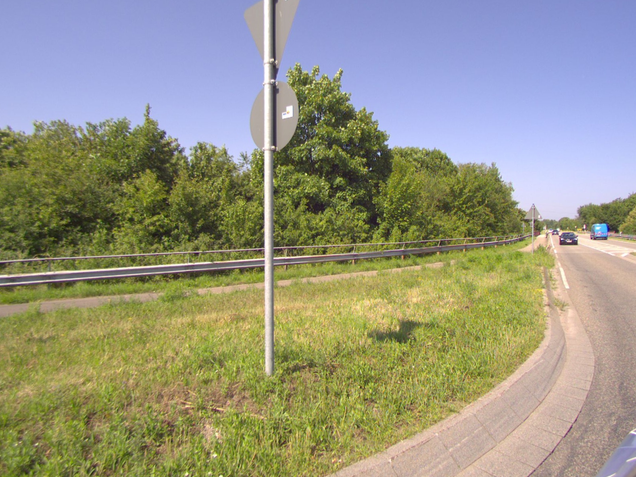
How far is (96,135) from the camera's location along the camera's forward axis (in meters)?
17.3

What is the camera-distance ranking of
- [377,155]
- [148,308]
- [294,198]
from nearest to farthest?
[148,308] → [294,198] → [377,155]

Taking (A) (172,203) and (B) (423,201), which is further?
(B) (423,201)

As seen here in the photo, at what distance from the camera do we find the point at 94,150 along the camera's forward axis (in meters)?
19.0

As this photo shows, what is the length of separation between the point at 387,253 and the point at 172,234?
413 inches

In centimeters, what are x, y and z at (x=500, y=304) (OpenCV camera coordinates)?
(346, 120, 754)

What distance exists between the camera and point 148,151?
18.4m

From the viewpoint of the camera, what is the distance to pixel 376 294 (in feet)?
28.9

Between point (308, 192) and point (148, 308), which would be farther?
point (308, 192)

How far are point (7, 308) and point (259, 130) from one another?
389 inches

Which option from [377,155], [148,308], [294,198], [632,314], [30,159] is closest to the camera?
[632,314]

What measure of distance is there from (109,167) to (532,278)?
16.8 m

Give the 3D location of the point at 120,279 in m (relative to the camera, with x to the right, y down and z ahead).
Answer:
(-6.40, 1.28, 13.06)

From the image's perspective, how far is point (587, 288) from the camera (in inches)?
414

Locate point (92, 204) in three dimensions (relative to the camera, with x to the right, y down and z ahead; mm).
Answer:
(-8752, -1271, 15599)

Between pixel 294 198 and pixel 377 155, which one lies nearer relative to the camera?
pixel 294 198

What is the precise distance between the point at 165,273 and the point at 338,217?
9.98 metres

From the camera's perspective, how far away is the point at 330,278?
15116 mm

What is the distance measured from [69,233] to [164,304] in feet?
26.2

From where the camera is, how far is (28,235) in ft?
43.0

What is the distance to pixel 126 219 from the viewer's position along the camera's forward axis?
16369 mm

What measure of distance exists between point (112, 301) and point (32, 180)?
7167 millimetres

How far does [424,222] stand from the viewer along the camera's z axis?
27135mm
